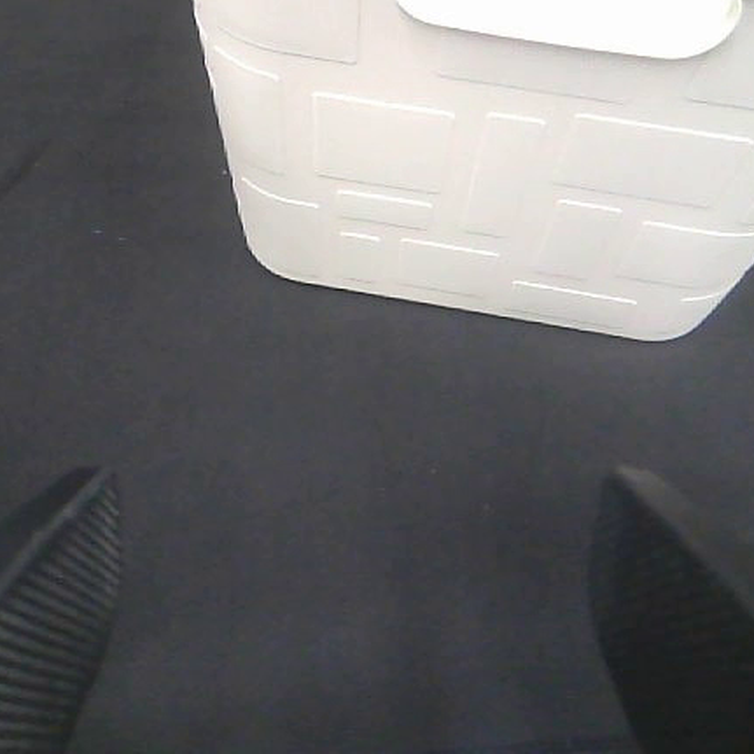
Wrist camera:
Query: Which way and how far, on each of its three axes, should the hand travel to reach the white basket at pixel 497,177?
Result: right by 5.3 cm / up by 0.5 cm / forward by 19.7 cm
